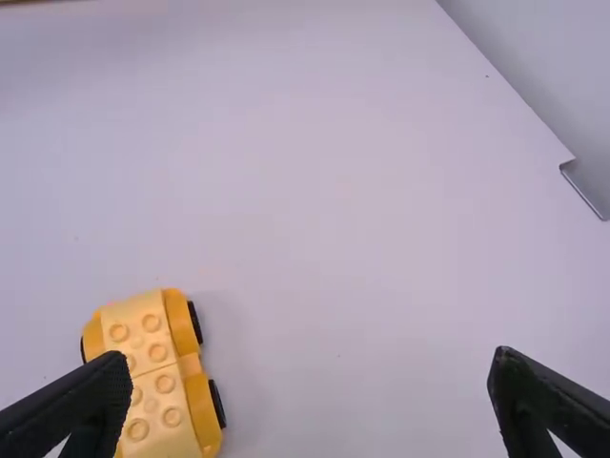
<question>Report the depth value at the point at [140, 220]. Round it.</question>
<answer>0.26 m</answer>
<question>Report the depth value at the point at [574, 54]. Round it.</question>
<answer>0.36 m</answer>
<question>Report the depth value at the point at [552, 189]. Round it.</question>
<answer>0.34 m</answer>
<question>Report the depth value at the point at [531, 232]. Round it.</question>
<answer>0.31 m</answer>
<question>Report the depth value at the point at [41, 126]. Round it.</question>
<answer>0.29 m</answer>
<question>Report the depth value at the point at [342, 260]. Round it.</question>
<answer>0.27 m</answer>
